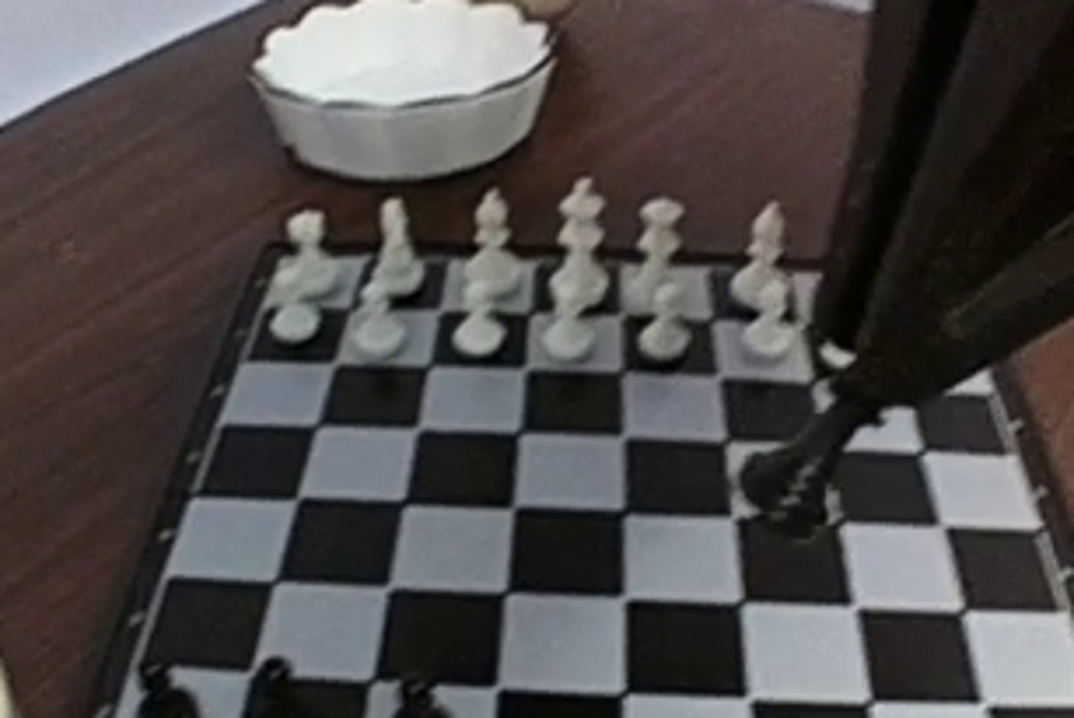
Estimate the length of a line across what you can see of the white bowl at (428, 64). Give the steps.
True span ≈ 12.7 cm
Edges: (257, 87), (547, 87)
Span in the image = 547 − 257 = 290 px
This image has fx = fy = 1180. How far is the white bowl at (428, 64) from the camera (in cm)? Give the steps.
Distance from the camera = focal length × true span / span in the image = 1180 × 12.7 / 290 = 51.7 cm
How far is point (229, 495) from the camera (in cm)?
34.5
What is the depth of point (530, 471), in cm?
34.7
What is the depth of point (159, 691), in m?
0.279
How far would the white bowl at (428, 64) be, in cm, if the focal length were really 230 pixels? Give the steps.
Distance from the camera = focal length × true span / span in the image = 230 × 12.7 / 290 = 10.1 cm
